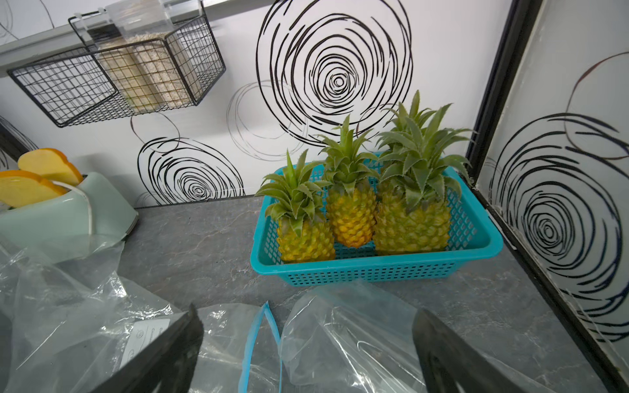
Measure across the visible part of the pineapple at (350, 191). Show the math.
True span ≈ 21.9 cm
Opposite edges: (348, 115), (353, 247)
Span in the image = √((353 - 348)² + (247 - 115)²) = 132 px
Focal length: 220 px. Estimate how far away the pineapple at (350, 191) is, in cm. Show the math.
Depth = focal length · true span / span in the image = 220 · 21.9 / 132 = 36.5 cm
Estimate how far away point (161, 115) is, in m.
0.547
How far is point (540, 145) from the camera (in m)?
0.374
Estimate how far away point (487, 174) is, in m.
0.518
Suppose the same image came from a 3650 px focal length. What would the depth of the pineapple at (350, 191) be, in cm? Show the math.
Depth = focal length · true span / span in the image = 3650 · 21.9 / 132 = 605.6 cm
